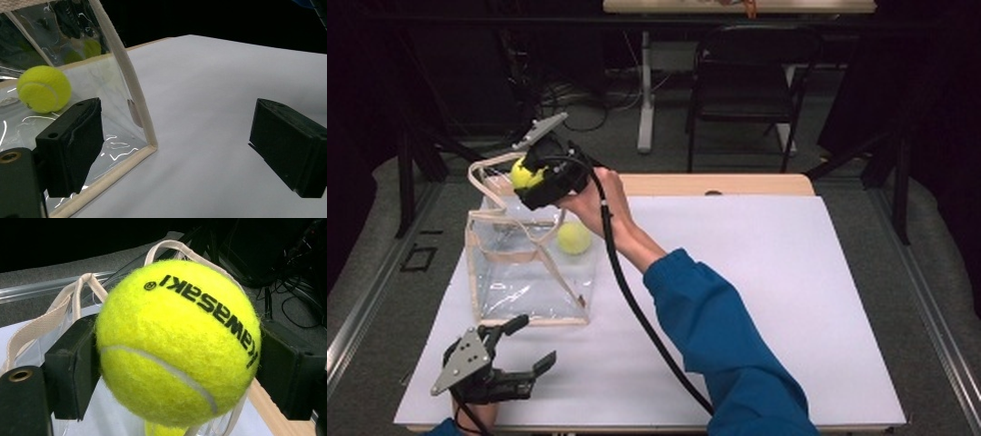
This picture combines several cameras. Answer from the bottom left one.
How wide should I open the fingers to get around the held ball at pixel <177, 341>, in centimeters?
About 6.1 centimeters

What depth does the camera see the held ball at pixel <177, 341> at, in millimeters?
About 69 millimeters

